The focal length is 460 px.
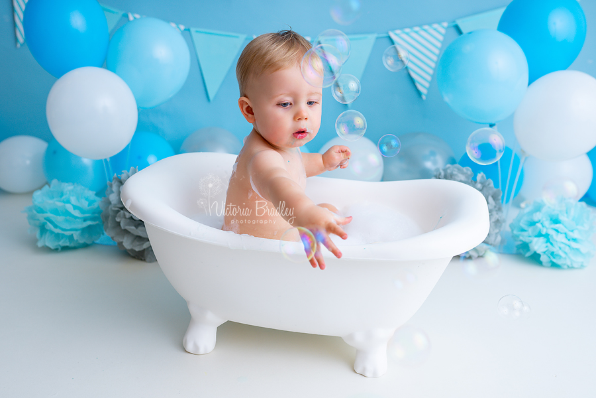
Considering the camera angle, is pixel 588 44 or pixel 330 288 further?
pixel 588 44

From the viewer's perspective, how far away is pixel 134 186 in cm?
142

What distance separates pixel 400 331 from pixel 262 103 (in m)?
0.87

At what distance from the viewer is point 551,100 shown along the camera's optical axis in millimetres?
2092

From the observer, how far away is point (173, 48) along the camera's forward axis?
2.43 meters

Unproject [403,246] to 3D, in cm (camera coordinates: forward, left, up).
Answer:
(113, -26, -12)

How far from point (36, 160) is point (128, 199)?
75.3 inches

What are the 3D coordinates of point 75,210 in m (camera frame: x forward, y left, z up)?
(2.10, 1.01, -0.05)

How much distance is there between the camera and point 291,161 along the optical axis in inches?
58.1

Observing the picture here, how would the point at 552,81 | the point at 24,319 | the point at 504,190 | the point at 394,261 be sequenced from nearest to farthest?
the point at 394,261 → the point at 24,319 → the point at 552,81 → the point at 504,190

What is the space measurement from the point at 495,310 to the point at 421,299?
614 millimetres

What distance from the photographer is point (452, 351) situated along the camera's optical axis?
1498mm

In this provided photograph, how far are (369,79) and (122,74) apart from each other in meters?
1.53

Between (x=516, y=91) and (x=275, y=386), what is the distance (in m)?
1.69

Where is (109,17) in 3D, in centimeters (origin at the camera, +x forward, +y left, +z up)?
(298, 121, 117)

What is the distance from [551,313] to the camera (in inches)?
69.0

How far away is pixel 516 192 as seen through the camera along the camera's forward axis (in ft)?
8.92

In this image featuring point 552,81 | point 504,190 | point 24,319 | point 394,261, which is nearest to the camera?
point 394,261

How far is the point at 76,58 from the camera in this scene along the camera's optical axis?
7.77 feet

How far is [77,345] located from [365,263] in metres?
0.96

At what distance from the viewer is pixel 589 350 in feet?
5.02

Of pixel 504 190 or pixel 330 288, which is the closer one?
pixel 330 288
